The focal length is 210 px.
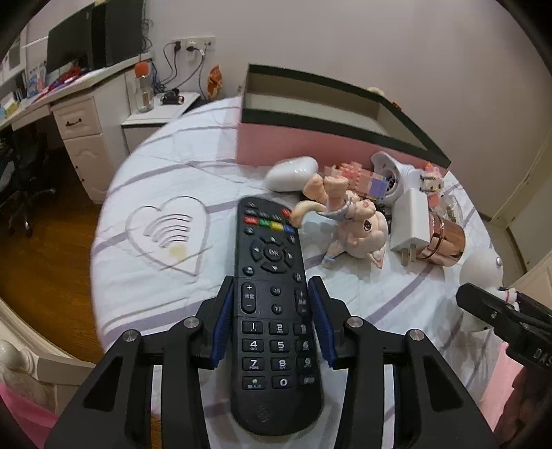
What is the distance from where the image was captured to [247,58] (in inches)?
33.26

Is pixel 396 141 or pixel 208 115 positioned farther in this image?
pixel 208 115

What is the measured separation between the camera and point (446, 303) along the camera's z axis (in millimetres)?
138

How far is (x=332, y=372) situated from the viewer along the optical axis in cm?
10.1

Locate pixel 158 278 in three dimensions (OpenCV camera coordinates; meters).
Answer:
(-0.071, 0.032, 0.118)

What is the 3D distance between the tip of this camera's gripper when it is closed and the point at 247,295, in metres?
0.03

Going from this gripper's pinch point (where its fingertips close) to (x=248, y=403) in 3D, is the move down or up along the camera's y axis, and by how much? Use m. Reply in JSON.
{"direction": "down", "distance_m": 0.040}

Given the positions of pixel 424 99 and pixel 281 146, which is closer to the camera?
pixel 281 146

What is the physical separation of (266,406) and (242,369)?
0.069ft

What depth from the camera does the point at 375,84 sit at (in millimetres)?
906

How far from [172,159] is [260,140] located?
0.09 metres

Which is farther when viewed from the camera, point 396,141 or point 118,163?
point 118,163

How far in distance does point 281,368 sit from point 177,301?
0.07 metres

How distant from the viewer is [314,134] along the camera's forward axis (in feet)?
0.58

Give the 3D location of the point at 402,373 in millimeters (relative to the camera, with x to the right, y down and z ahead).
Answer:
(49, 55, 53)

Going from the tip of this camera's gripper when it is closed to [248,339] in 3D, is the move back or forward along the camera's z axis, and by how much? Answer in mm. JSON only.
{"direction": "back", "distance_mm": 42}

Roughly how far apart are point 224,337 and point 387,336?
0.225ft

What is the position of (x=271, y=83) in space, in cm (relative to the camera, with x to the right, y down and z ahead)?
(0.1, -25.9, 32.1)

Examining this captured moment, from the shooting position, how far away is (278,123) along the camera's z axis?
0.559 feet

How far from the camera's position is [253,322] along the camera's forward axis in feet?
0.31

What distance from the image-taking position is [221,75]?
0.92 m

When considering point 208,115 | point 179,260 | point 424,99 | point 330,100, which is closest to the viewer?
point 179,260

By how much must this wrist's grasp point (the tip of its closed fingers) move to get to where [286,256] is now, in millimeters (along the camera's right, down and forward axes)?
(9, -18, -5)

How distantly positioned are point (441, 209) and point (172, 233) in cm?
29.3

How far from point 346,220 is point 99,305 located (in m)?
0.18

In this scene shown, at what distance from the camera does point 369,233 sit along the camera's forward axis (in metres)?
0.14

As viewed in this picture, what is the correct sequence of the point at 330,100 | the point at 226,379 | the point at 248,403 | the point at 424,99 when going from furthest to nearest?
the point at 424,99, the point at 330,100, the point at 226,379, the point at 248,403
